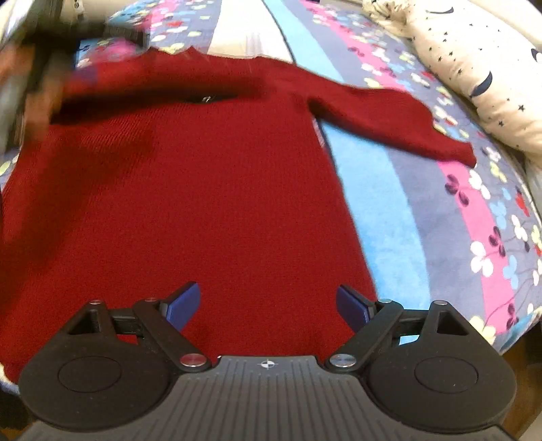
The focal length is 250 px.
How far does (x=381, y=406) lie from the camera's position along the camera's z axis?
0.131ft

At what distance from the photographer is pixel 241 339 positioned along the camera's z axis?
20.7 centimetres

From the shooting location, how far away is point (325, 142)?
1.165 feet

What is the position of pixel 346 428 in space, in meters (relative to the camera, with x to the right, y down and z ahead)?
(0.015, 0.038, 0.035)

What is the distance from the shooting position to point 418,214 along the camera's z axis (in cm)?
31.6

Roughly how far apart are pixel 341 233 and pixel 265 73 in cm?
33.4

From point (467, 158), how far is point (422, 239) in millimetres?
295

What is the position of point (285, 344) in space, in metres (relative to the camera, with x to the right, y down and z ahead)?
(0.015, 0.103, 0.209)

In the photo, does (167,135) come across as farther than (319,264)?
Yes

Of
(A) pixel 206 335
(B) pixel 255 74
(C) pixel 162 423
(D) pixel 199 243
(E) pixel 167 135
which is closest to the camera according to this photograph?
(C) pixel 162 423

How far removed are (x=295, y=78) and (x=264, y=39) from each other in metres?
0.30

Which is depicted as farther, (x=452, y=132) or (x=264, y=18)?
(x=264, y=18)

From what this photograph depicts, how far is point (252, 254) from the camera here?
24.5 cm

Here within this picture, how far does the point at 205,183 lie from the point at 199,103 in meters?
0.17

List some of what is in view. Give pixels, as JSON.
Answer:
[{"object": "cream pillow", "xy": [481, 68]}]

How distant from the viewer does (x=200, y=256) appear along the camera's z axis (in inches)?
9.34

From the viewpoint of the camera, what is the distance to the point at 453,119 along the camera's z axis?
53.1 centimetres

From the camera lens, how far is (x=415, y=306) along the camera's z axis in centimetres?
25.3
